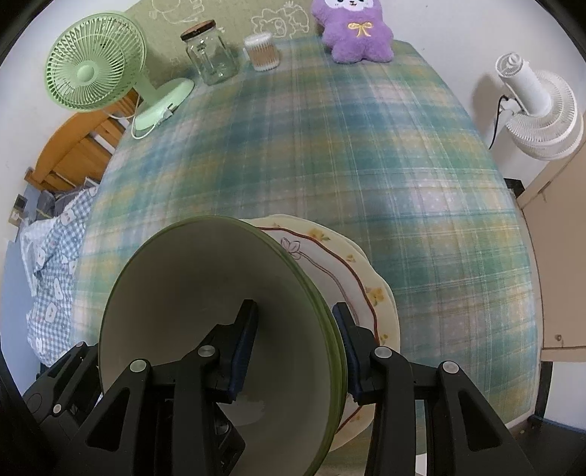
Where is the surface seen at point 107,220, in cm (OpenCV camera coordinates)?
(-32.9, -3.5, 31.2)

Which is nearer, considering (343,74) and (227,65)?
(343,74)

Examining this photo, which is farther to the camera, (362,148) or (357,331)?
(362,148)

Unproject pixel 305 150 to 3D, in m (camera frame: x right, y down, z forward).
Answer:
(0.015, -0.106, 0.265)

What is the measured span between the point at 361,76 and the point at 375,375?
16.11 inches

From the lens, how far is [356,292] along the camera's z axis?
14.9cm

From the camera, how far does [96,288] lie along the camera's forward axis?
0.267 m

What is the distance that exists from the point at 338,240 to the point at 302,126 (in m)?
0.185

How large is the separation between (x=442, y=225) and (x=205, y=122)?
1.220 feet

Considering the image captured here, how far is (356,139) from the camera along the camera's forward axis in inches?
10.10

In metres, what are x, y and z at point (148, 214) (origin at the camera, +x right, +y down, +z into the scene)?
(-0.209, -0.036, 0.287)

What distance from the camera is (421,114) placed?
256mm

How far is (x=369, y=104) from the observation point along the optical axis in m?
0.277

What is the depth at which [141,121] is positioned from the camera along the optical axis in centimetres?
38.8

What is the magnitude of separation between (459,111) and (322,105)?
218 mm

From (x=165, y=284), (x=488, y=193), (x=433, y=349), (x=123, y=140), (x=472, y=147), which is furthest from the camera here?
(x=123, y=140)

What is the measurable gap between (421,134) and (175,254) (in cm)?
29.8

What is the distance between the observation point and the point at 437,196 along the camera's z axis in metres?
0.210

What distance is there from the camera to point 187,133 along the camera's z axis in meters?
0.336

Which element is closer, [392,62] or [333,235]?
[333,235]

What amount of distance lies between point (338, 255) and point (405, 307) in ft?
0.280

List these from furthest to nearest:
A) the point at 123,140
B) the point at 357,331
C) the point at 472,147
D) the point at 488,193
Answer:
the point at 123,140 > the point at 472,147 > the point at 488,193 > the point at 357,331

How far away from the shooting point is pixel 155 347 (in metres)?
0.108
